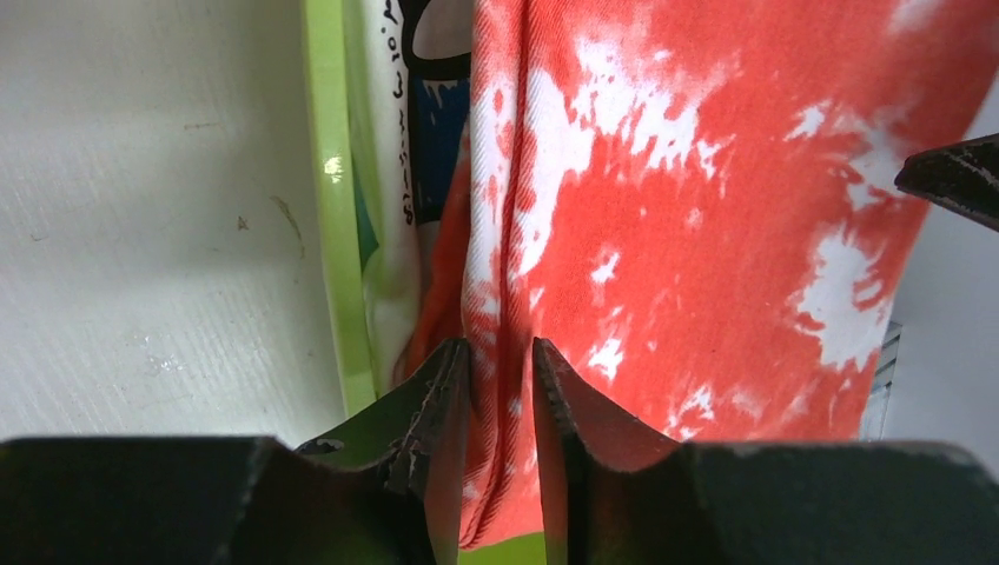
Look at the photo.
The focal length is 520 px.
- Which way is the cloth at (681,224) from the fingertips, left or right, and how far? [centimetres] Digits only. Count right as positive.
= 6.3
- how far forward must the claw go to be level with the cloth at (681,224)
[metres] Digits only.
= 0.056
